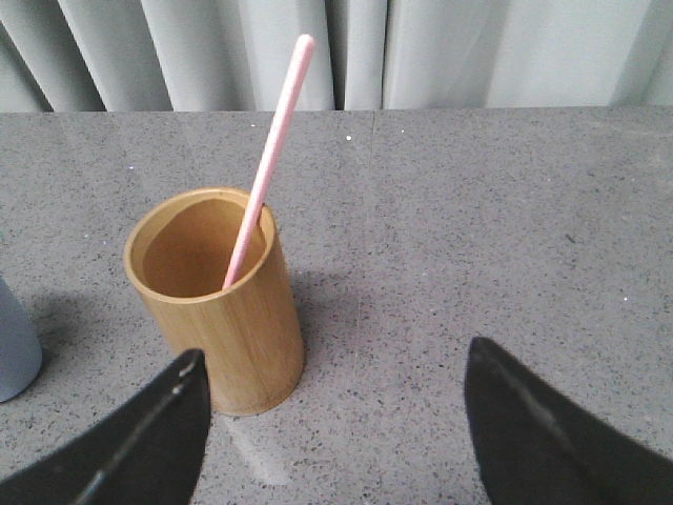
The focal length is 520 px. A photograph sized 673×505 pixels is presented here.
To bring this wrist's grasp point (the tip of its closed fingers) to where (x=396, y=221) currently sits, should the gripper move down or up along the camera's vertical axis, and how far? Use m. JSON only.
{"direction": "up", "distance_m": 0.049}

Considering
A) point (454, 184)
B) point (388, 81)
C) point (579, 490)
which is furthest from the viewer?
point (388, 81)

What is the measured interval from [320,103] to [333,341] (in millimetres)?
308

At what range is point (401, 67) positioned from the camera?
1.760 ft

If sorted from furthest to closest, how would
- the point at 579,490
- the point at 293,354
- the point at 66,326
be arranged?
the point at 66,326 > the point at 293,354 > the point at 579,490

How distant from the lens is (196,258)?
0.323 metres

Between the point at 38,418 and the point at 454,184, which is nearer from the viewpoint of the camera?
the point at 38,418

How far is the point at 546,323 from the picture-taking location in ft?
1.222

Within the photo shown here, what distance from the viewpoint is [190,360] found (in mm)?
104

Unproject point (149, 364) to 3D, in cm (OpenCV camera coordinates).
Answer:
(-13.1, 8.9, 37.2)

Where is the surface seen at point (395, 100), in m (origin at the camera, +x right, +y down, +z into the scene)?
(0.068, -0.152, 0.565)

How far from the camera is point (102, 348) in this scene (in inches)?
15.11

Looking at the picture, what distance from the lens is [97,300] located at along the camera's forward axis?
0.416 m

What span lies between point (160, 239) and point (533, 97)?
0.458 metres

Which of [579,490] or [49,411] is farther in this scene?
[49,411]

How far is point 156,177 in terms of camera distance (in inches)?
20.45

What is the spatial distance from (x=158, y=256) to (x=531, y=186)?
1.102ft

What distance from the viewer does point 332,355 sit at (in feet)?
1.201

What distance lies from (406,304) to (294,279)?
0.091 m

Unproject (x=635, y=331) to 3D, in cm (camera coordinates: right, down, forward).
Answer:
(21.0, 6.3, 36.2)

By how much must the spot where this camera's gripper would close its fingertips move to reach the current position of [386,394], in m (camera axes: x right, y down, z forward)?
(0.032, 0.070, 0.227)

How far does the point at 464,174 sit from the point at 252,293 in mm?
299

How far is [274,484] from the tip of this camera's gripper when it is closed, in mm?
226

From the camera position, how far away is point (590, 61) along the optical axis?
1.716ft

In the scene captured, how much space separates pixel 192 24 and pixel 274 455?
1.419 feet

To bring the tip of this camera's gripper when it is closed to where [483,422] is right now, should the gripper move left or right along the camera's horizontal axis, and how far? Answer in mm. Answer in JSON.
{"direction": "right", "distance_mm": 26}

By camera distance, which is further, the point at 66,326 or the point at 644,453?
the point at 66,326
